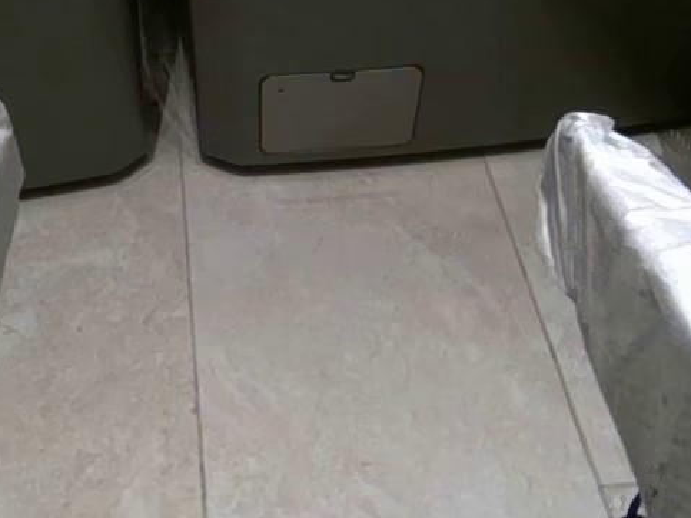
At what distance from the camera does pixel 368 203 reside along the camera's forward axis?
3.297 feet

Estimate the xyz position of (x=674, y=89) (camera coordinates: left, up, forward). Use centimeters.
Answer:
(-34.0, 18.1, 103.4)

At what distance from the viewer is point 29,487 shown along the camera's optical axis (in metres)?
0.791

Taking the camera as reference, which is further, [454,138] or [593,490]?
[454,138]

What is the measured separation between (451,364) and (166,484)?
28.4 centimetres

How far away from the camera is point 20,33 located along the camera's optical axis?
80.0 cm

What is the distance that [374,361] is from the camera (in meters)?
0.891

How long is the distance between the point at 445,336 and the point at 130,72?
1.314ft

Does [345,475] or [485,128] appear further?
[485,128]

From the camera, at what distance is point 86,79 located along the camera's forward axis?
2.851ft

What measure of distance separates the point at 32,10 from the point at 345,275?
0.397m

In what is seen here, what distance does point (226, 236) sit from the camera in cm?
96.6

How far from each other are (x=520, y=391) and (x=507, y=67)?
1.034 feet

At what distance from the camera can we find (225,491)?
0.806 m

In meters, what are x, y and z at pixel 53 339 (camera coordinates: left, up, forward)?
(0.284, -0.078, 0.877)

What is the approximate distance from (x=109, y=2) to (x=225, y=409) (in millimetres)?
387

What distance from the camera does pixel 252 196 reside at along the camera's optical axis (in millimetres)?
999

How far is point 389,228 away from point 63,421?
1.261 ft

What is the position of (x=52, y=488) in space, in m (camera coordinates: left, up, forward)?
(0.256, -0.200, 0.793)

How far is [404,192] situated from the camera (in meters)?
1.016
